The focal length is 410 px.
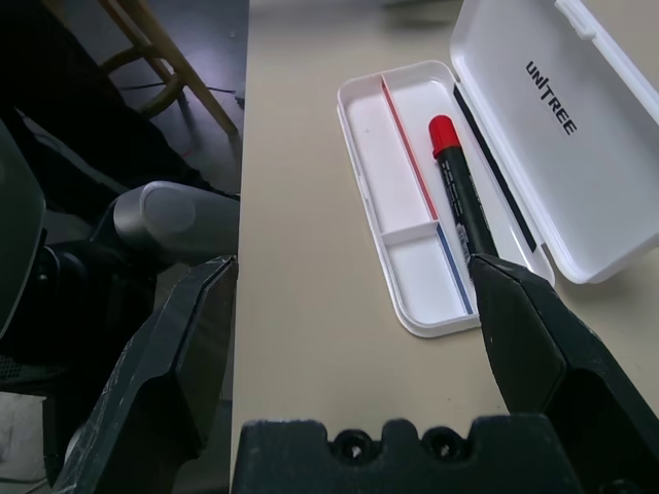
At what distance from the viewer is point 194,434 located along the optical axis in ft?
0.273

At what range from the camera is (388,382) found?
21.2 centimetres

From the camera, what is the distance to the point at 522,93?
0.235m

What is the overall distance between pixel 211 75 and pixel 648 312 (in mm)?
1498

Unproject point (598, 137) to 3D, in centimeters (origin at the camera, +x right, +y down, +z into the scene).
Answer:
(12.7, -5.0, 18.6)

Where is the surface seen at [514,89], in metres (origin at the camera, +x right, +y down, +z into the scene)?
(0.115, -0.095, 0.242)

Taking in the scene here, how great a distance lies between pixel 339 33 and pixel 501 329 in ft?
1.073

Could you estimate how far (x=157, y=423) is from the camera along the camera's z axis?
7.5cm

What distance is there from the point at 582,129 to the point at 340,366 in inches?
6.72

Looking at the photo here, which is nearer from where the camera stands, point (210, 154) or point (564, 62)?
point (564, 62)

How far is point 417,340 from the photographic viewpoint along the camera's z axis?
8.70 inches

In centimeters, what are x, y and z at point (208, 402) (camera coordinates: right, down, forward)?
(-2.6, 3.5, 9.1)

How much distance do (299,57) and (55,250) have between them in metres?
0.268

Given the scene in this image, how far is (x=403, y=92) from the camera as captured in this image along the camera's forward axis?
306 millimetres

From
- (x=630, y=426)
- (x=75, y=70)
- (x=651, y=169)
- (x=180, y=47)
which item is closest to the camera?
(x=630, y=426)

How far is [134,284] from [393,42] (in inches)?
12.62

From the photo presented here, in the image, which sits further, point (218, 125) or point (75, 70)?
point (218, 125)

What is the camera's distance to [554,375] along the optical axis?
79 millimetres

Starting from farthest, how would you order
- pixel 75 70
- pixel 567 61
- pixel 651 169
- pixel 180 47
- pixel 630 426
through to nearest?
pixel 180 47, pixel 75 70, pixel 567 61, pixel 651 169, pixel 630 426

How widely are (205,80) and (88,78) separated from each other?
25.38 inches

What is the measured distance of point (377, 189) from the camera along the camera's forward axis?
0.875ft

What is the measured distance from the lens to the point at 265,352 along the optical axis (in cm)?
22.9

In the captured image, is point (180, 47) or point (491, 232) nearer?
point (491, 232)
